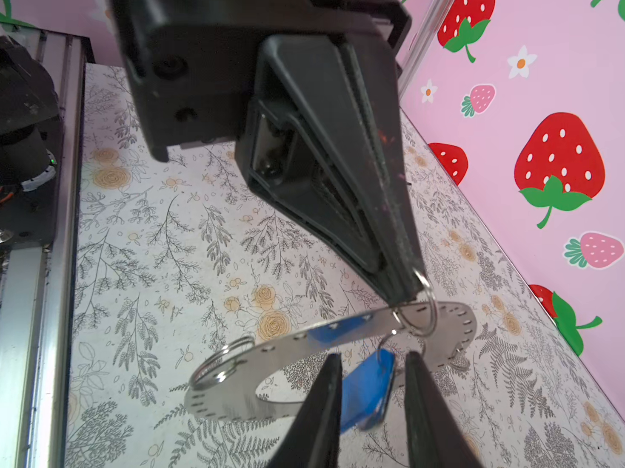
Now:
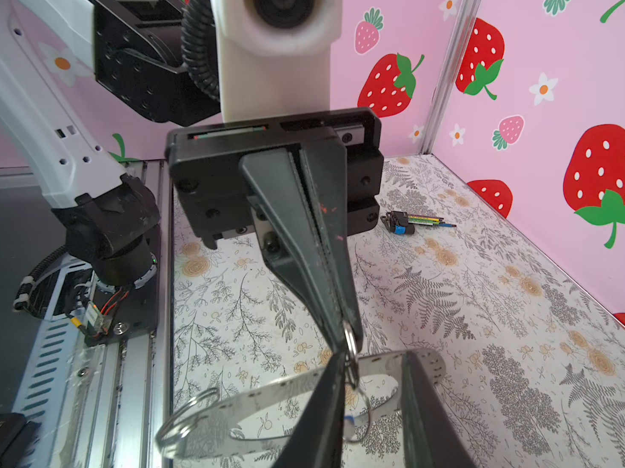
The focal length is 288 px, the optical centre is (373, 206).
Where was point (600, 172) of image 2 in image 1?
[551, 158]
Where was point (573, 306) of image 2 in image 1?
[499, 274]
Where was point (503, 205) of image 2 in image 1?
[458, 172]
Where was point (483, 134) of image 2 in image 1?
[454, 97]
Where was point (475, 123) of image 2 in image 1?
[448, 84]
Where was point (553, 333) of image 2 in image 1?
[478, 296]
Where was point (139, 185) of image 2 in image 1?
[27, 60]
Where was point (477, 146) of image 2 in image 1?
[445, 107]
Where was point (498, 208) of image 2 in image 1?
[453, 174]
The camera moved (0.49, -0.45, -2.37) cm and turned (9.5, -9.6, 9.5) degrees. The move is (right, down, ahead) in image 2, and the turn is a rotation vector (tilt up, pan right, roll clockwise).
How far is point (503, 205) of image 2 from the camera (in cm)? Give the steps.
Match in image 1: (458, 172)
Lens distortion: small
Without the rotation = (458, 172) rotated by (-9.5, 9.6, -9.5) degrees = (509, 201)
Parallax in x = 509 - 503 = 6 px, too small to triangulate
Depth by eye ≈ 76.7 cm
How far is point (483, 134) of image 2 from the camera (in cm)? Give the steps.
Match in image 1: (454, 97)
Lens distortion: small, but non-square pixels can throw off triangulation
Depth by eye ≈ 79.4 cm
